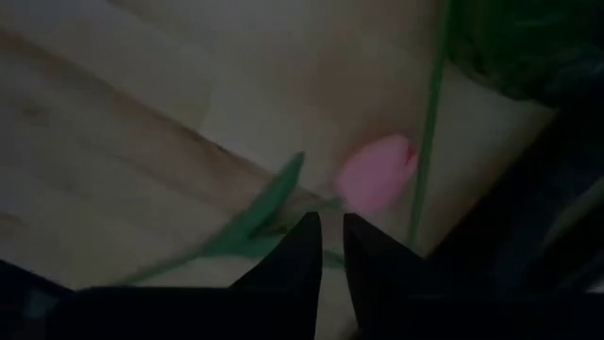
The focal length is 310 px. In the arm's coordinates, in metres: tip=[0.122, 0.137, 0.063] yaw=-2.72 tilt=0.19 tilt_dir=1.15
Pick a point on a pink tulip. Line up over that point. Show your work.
Pink tulip: pixel (378, 177)
Where the gripper would land: (342, 144)
Offset right in the picture ≈ 0.021 m
Offset up in the picture ≈ -0.014 m
Picture right, in the arm's axes = (cos(yaw), sin(yaw)) = (cos(-2.72), sin(-2.72)) = (-0.912, -0.409)
Picture up, in the arm's axes = (-sin(yaw), cos(yaw)) = (0.409, -0.912)
Move = offset right · picture right + offset up · picture up = 0.021 · (-0.912, -0.409) + (-0.014) · (0.409, -0.912) = (-0.025, 0.004) m
New position = tip + move = (0.122, 0.137) + (-0.025, 0.004) = (0.097, 0.141) m
Distance to move = √((-0.025)² + 0.004²) = 0.025 m
Lined up before the move (within 0.02 m)? 0.025 ≥ 0.02, so no
